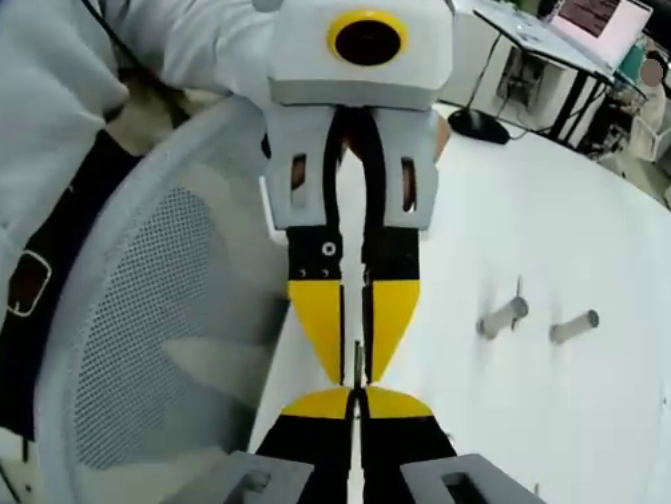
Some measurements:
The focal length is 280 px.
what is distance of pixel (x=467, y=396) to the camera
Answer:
Roughly 0.215 m from the viewpoint.
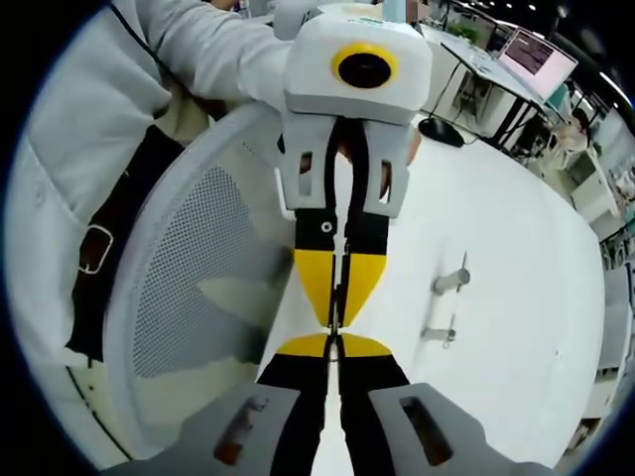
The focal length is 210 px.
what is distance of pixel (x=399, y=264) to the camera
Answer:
Roughly 0.266 m from the viewpoint.
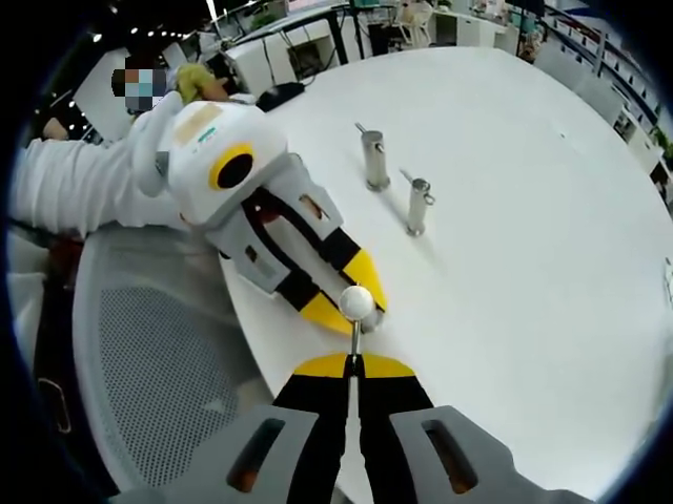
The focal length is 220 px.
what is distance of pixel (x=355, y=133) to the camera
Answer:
Roughly 0.270 m from the viewpoint.
